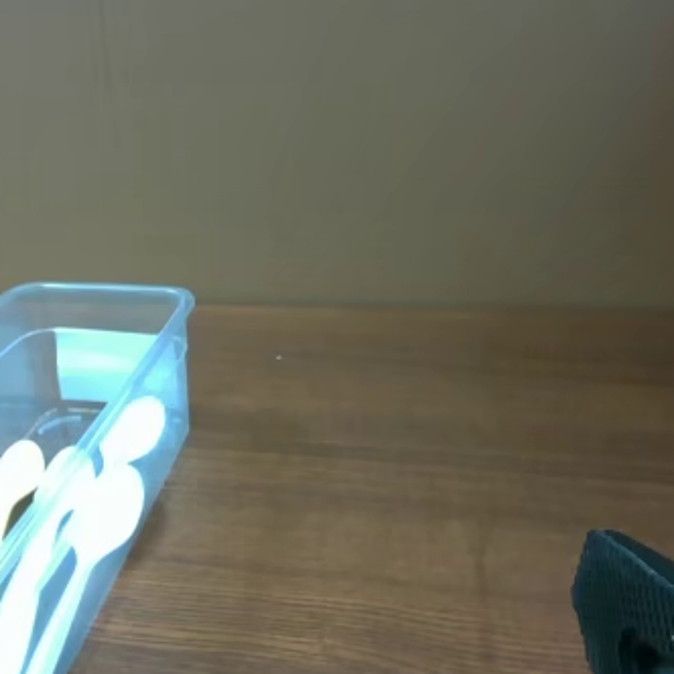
Depth estimate for the white spoon at pixel <106, 520>, please.
322 mm
How far left or right should I steer the arm to line up with the white spoon at pixel <106, 520>?
74 mm left
